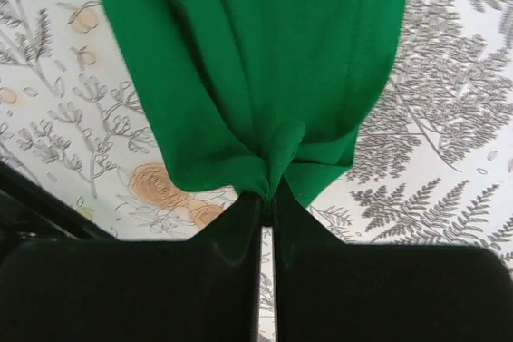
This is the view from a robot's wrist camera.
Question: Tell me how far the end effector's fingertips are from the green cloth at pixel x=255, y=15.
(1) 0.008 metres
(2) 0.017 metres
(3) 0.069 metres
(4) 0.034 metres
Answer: 3

